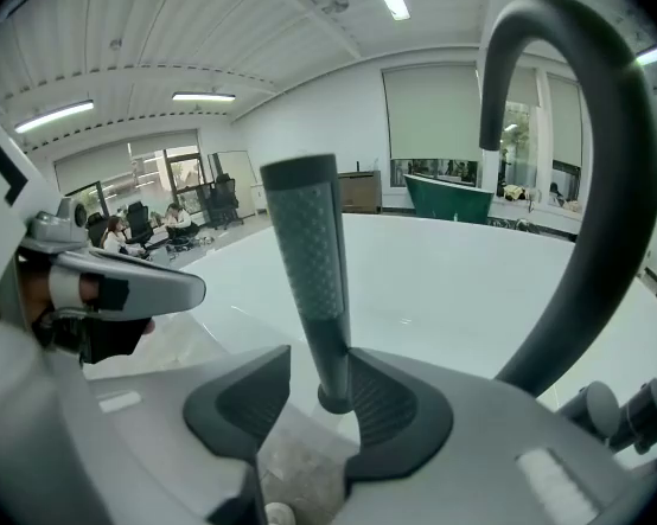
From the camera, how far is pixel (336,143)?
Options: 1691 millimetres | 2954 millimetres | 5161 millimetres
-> 2954 millimetres
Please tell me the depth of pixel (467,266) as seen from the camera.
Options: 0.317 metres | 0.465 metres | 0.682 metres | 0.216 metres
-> 0.465 metres
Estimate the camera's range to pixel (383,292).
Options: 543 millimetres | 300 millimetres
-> 543 millimetres
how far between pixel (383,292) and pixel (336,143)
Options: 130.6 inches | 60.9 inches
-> 130.6 inches
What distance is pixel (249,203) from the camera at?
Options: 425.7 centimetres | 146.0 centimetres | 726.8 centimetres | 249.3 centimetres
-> 425.7 centimetres
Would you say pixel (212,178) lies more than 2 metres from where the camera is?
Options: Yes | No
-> Yes
